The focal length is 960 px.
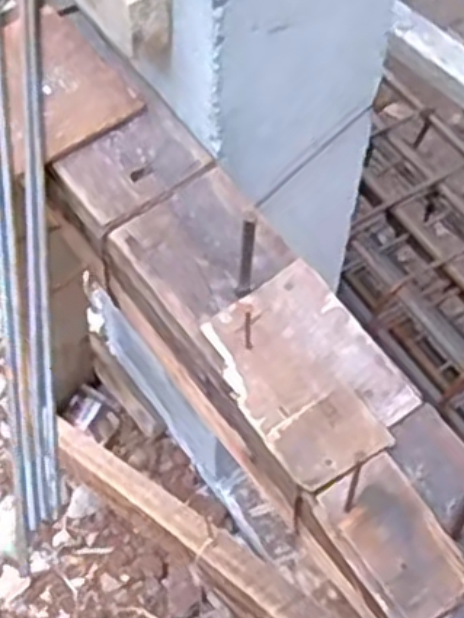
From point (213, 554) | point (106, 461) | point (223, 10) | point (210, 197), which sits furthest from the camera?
point (106, 461)

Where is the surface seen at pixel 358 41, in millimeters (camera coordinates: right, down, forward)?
(106, -224, 843)

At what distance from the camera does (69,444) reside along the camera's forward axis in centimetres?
120.8

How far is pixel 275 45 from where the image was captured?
77.3cm

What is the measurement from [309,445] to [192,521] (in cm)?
30.2

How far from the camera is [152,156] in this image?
0.815m

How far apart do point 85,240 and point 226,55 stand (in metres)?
0.213

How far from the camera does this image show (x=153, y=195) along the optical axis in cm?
79.3

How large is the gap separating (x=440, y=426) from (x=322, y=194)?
36.4cm

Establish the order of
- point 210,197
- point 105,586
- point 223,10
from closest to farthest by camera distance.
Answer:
point 223,10
point 210,197
point 105,586

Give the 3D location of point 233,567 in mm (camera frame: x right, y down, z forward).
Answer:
(2, 232, 842)

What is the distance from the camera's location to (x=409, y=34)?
158.1cm

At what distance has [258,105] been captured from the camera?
80.2 centimetres

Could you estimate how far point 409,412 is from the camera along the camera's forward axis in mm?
694

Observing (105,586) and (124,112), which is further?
(105,586)

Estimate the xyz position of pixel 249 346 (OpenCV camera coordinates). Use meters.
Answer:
(0.013, 0.029, 0.718)

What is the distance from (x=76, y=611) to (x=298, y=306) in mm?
784

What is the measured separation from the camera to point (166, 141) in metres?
0.821

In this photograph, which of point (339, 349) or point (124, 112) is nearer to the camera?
point (339, 349)

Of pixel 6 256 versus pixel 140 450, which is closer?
pixel 6 256

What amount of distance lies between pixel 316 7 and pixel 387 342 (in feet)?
1.629

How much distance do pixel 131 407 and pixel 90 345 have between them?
115 mm

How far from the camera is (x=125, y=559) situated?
1.378 m
